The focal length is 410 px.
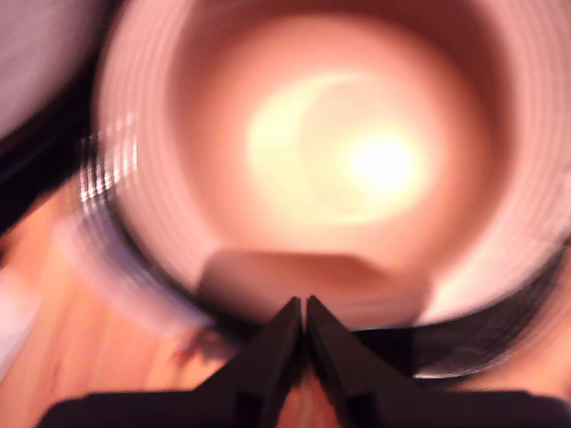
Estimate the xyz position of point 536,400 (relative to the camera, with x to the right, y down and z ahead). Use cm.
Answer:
(3.3, 2.5, 5.5)

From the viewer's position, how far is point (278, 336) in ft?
0.338

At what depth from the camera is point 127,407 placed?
5.7 cm

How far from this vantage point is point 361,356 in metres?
0.091

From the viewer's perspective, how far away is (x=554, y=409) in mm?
53

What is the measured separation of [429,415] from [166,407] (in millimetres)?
35

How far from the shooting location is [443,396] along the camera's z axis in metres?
0.056

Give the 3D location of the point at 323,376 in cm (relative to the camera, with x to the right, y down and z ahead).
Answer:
(0.9, 3.9, 9.9)

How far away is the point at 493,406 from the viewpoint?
2.13 inches

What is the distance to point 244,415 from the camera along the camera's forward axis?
0.065m

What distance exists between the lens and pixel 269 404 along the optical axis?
0.080 meters
